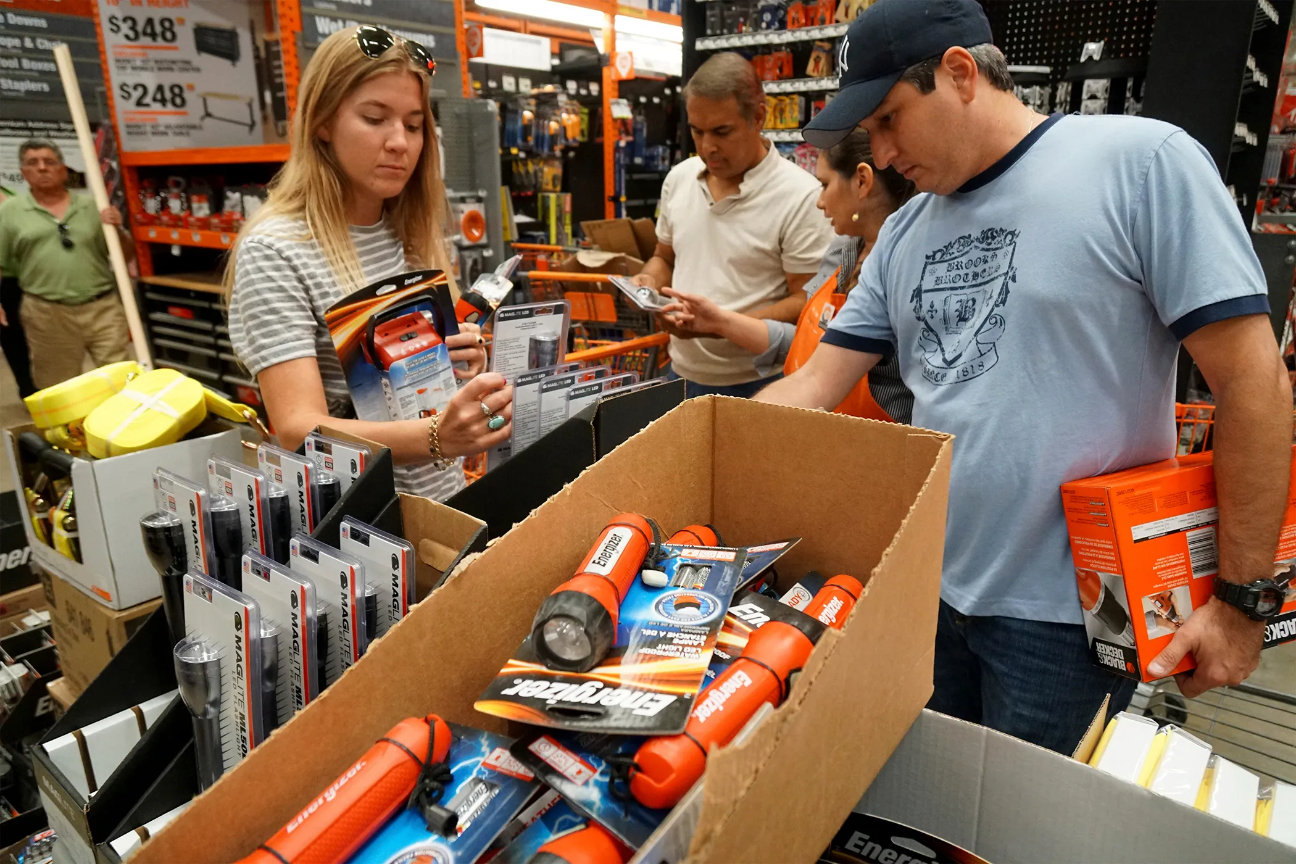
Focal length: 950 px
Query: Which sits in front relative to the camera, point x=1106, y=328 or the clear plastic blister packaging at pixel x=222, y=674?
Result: The clear plastic blister packaging at pixel x=222, y=674
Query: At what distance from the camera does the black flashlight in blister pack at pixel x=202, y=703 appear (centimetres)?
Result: 100.8 cm
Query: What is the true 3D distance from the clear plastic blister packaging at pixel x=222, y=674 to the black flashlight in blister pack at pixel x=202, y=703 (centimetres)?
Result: 3.5 cm
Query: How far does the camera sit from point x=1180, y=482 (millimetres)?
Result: 1454 mm
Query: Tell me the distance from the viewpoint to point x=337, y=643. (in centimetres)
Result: 105.8 cm
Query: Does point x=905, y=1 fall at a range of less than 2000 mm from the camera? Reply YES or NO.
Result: YES
